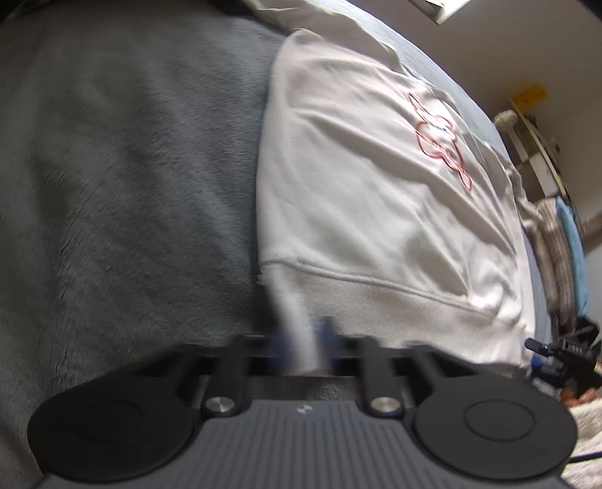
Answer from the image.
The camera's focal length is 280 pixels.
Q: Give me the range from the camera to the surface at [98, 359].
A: 92 millimetres
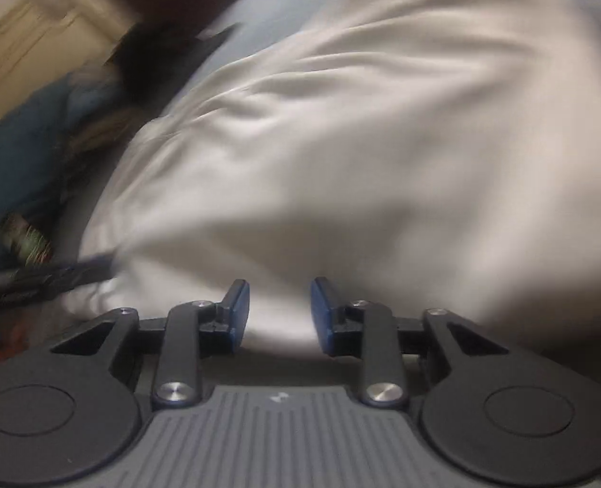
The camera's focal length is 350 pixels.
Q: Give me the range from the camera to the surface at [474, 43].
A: 164 millimetres
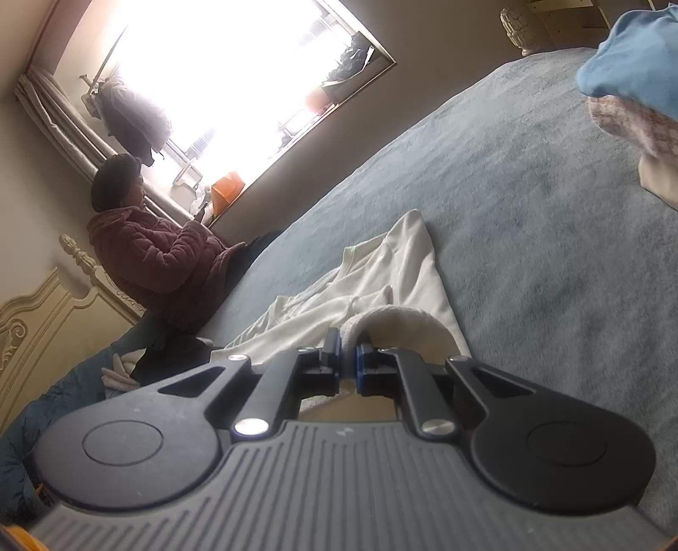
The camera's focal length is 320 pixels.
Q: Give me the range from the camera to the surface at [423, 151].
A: 627 millimetres
